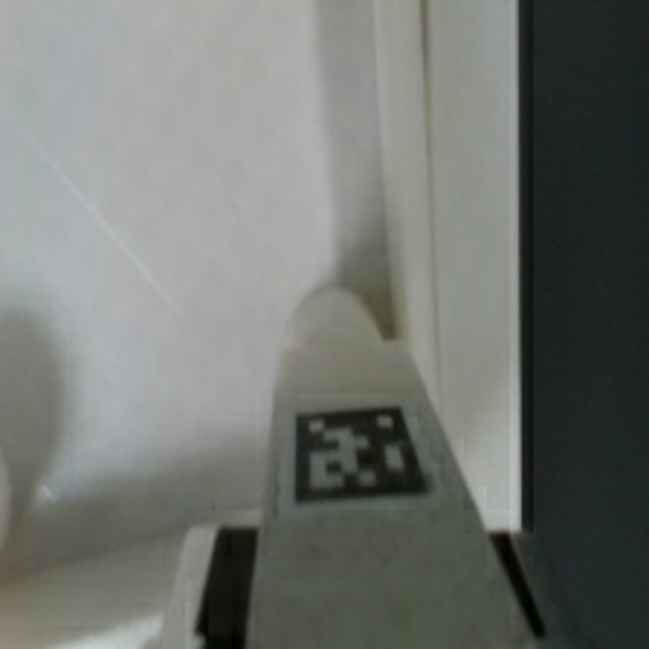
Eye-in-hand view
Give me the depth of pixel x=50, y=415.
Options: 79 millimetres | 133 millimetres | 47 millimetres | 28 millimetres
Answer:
133 millimetres
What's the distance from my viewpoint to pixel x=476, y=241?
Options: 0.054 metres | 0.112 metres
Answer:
0.112 metres
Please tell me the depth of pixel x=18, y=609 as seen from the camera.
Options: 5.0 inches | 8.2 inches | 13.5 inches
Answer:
5.0 inches
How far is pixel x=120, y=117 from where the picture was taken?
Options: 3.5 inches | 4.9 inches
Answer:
4.9 inches
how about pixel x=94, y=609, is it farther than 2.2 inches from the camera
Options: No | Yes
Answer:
Yes
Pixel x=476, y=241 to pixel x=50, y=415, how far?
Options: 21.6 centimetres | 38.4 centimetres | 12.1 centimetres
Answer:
12.1 centimetres
